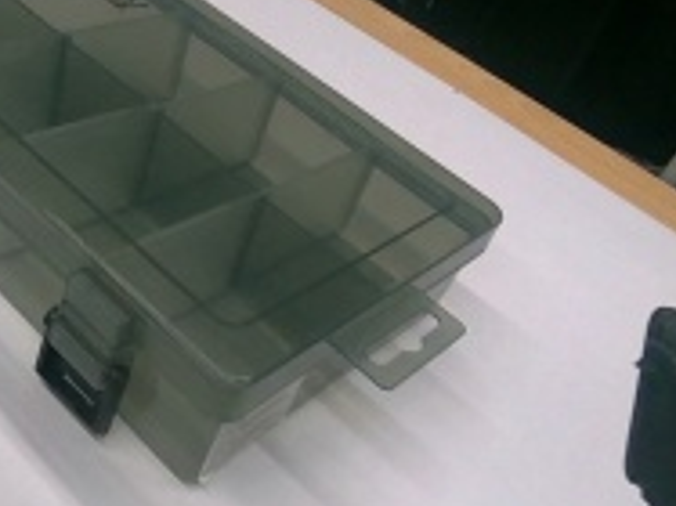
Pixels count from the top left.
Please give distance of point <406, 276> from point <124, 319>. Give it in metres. That's roughly 0.083 m.
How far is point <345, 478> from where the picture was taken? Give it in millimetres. Close to 219 mm.
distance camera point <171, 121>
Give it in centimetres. Roughly 24.7 cm.
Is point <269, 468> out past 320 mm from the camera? no
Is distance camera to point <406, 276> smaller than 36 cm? yes
